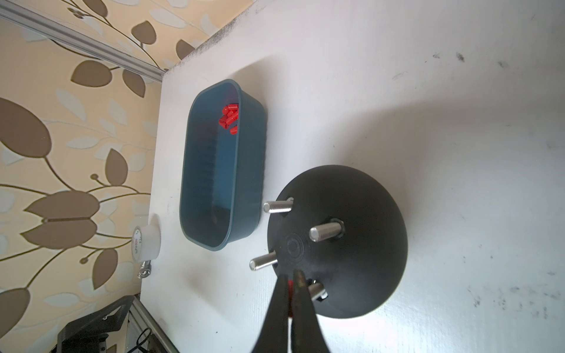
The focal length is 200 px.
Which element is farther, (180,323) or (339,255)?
(180,323)

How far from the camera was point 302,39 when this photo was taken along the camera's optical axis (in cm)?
30.4

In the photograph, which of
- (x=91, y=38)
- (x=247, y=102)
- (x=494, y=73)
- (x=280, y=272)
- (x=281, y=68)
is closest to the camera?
(x=280, y=272)

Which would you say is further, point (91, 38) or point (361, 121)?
point (91, 38)

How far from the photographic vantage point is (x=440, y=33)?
0.636ft

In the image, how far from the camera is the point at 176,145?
56.3 cm

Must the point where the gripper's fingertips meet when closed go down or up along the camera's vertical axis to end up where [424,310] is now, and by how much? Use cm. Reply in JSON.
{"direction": "down", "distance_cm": 6.9}

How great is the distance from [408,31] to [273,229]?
23.8 cm

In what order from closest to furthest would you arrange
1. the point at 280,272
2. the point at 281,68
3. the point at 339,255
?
1. the point at 339,255
2. the point at 280,272
3. the point at 281,68

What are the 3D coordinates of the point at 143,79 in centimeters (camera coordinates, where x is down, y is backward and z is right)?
(-31.0, -70.1, -51.1)

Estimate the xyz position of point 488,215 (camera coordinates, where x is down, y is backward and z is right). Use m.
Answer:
(0.033, -0.163, 0.166)

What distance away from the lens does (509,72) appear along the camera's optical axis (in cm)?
16.2

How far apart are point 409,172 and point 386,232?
9.7cm

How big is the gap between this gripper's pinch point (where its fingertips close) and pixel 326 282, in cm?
4.4

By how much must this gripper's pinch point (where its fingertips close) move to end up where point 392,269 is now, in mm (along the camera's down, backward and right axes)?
(8, -35, 68)

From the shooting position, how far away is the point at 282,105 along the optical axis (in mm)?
317

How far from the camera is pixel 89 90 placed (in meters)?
0.597

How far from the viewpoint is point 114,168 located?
0.643 metres

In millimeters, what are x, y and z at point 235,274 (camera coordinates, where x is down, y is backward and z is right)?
(171, -355, -93)

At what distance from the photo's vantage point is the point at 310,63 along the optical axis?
0.954 feet

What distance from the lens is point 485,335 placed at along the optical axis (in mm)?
159

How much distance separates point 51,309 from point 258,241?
68.4cm

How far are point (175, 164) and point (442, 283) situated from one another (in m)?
0.598

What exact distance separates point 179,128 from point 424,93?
572 millimetres

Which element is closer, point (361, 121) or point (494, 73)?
point (494, 73)

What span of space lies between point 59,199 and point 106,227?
0.133 meters

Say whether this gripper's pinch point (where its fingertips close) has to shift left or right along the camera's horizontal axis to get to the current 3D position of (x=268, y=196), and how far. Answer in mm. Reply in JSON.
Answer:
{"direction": "left", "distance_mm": 30}
